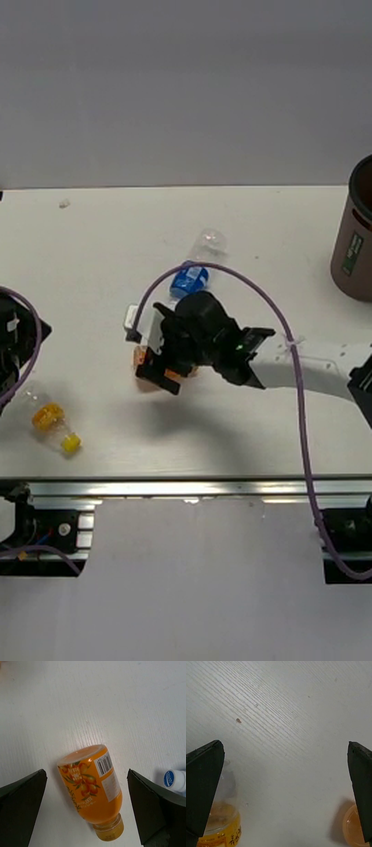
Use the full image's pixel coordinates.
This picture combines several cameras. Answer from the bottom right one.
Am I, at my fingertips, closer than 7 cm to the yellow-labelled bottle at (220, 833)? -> no
